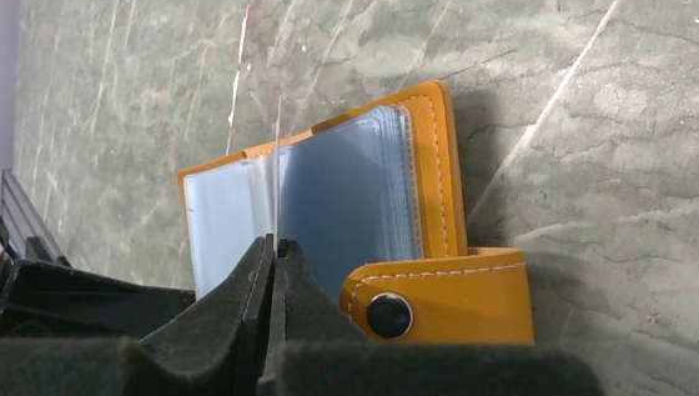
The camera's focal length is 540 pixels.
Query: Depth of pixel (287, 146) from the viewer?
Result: 0.176 meters
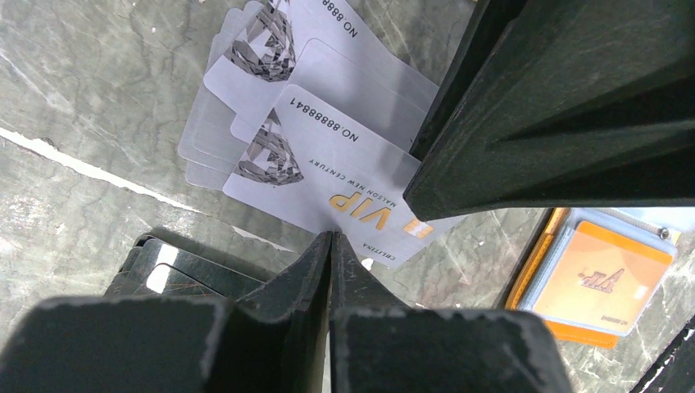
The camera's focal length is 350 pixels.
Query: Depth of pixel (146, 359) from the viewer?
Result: 0.030 meters
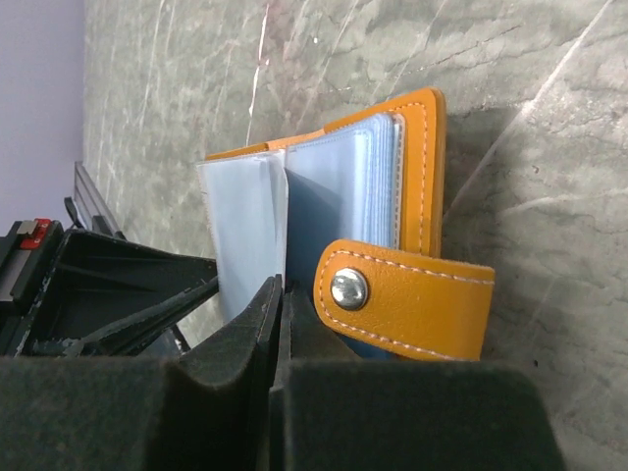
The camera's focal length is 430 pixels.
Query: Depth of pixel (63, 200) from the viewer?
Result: 0.676 meters
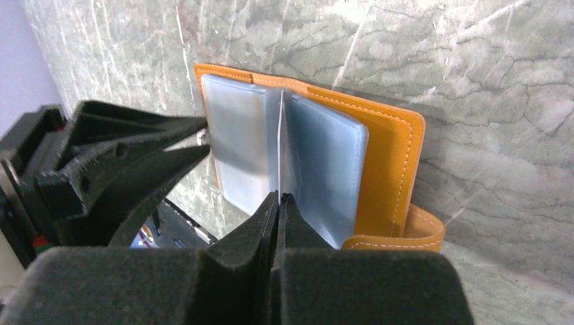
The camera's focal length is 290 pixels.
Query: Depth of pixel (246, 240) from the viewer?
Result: 0.083 meters
